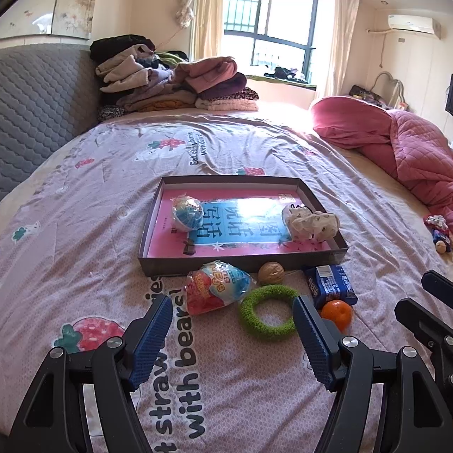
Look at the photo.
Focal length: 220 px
Operator: Copying the photo's arrangement of the walnut and the wrapped ball onto a shelf, which side would the walnut occupy, left or right?
Robot: Right.
Operator: If this shot were printed on clear film and looked at from the front, would the blue packet at pixel (331, 283) appear on the left or right of the wrapped ball?
Robot: Right.
Operator: If fog creeps into the image from the top edge, which of the wrapped ball or the blue packet at pixel (331, 283) is swallowed first?
Robot: The wrapped ball.
Operator: To keep a tool well away from the blue packet at pixel (331, 283), on which side of the snack packet at pixel (215, 290) should it wait, left or right in the image?
Robot: Left.
